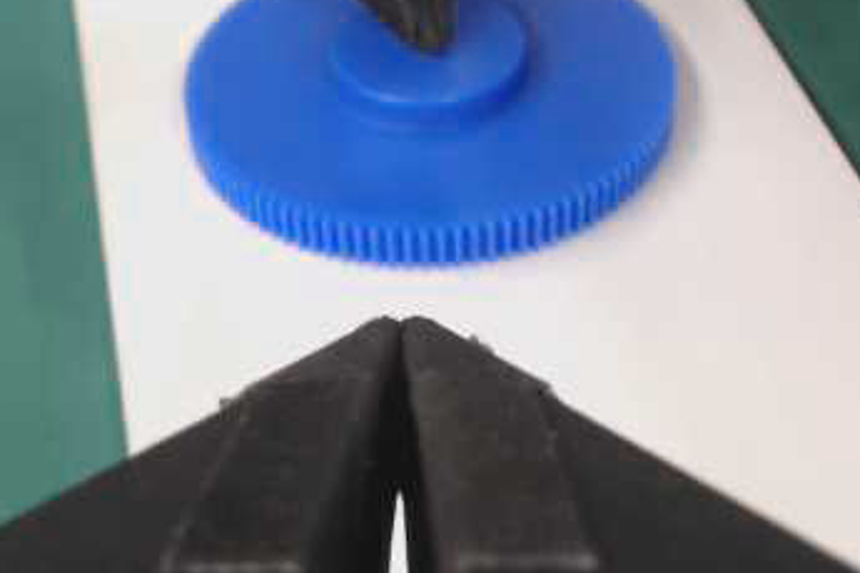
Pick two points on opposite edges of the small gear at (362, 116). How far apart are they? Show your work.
Real size ≈ 14.9 cm
Edges: (193, 141), (675, 72)
Size in pixels = √((675 − 193)² + (141 − 72)²) = 487 px
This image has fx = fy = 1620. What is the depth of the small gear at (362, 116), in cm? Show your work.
Distance from the camera = focal length × real size ÷ size in pixels = 1620 × 14.9 ÷ 487 = 49.6 cm
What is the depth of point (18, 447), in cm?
42.9
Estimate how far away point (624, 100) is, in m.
0.49
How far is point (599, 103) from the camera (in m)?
0.49
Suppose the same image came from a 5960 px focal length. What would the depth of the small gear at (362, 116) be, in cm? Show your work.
Distance from the camera = focal length × real size ÷ size in pixels = 5960 × 14.9 ÷ 487 = 182.3 cm
